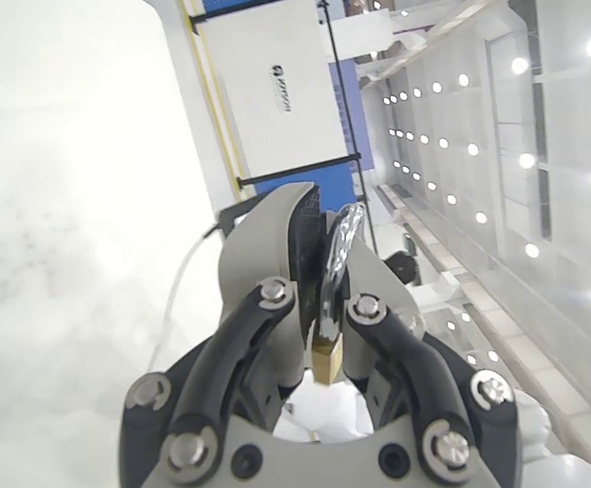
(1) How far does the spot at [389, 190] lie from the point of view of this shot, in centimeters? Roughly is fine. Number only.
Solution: 910
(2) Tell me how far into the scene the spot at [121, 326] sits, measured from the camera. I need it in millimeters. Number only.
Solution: 421
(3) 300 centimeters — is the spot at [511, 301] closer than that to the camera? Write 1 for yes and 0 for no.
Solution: 0
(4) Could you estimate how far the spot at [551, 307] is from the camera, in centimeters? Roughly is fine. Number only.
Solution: 619
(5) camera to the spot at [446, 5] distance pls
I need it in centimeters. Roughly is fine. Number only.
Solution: 671
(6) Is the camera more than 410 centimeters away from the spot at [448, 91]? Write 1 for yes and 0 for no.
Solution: 1
